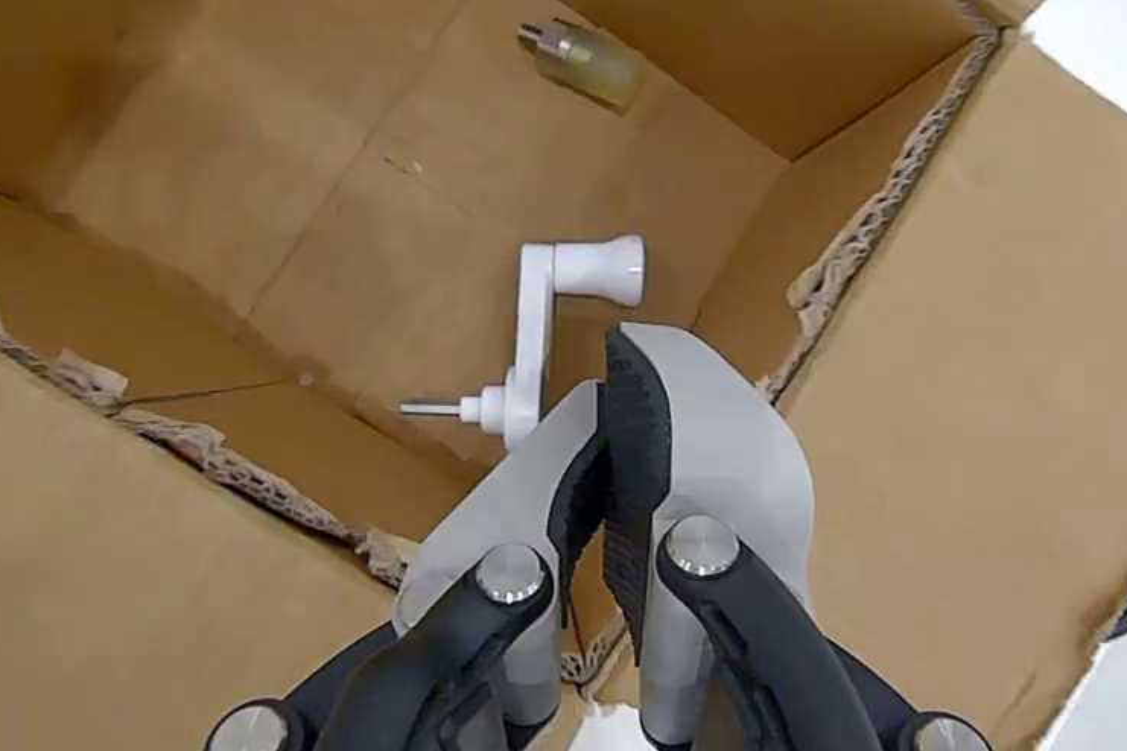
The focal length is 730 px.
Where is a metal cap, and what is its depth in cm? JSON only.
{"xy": [586, 63], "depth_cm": 32.9}
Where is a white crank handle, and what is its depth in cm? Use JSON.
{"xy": [542, 330], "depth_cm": 33.1}
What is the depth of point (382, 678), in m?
0.076
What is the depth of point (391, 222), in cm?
34.4
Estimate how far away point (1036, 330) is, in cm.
21.0
